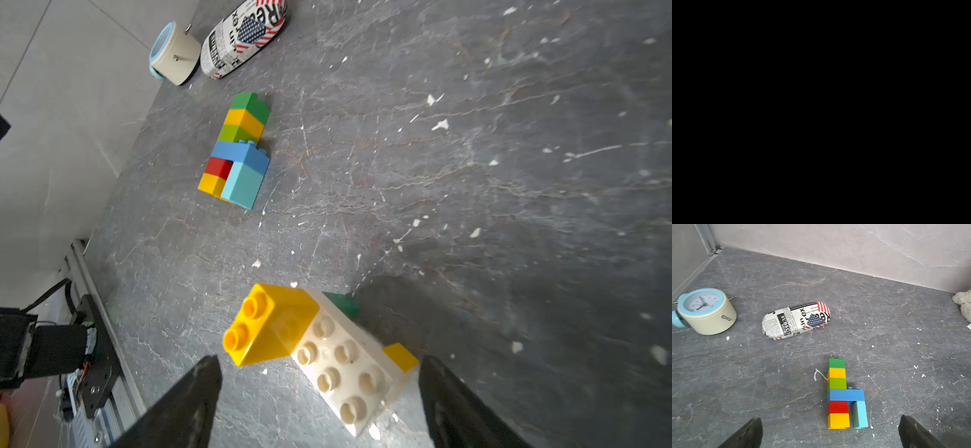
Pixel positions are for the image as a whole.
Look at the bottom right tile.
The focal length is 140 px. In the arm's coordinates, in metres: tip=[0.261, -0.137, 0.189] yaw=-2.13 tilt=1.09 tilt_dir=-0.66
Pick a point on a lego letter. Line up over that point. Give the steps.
Lego letter: at (844, 394)
Where the gripper would land: (812, 442)
Gap right in the image ~ 0.051 m
Gap up in the image ~ 0.066 m
Image right, in the arm's axes = (cos(yaw), sin(yaw)) = (cos(-2.13), sin(-2.13)) = (-0.531, -0.848)
Image up, in the arm's axes = (-sin(yaw), cos(yaw)) = (0.848, -0.531)
Move = gap right * image right + gap up * image up = 0.051 * (-0.531, -0.848) + 0.066 * (0.848, -0.531) = (0.029, -0.078) m
Goal = tip + move = (0.261, -0.137) + (0.029, -0.078) = (0.290, -0.215) m
Length of the move = sqrt(0.029**2 + (-0.078)**2) = 0.083 m
Lined up before the move (within 0.02 m)? 0.083 >= 0.02, so no
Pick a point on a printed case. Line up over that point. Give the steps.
Printed case: at (796, 320)
Where the gripper would land: (812, 442)
Gap right in the image ~ -0.052 m
Gap up in the image ~ 0.214 m
Image right, in the arm's axes = (cos(yaw), sin(yaw)) = (cos(-2.13), sin(-2.13)) = (-0.531, -0.848)
Image up, in the arm's axes = (-sin(yaw), cos(yaw)) = (0.848, -0.531)
Move = gap right * image right + gap up * image up = -0.052 * (-0.531, -0.848) + 0.214 * (0.848, -0.531) = (0.209, -0.070) m
Goal = tip + move = (0.261, -0.137) + (0.209, -0.070) = (0.470, -0.207) m
Length of the move = sqrt(0.209**2 + (-0.070)**2) = 0.220 m
Lined up before the move (within 0.02 m)? 0.220 >= 0.02, so no
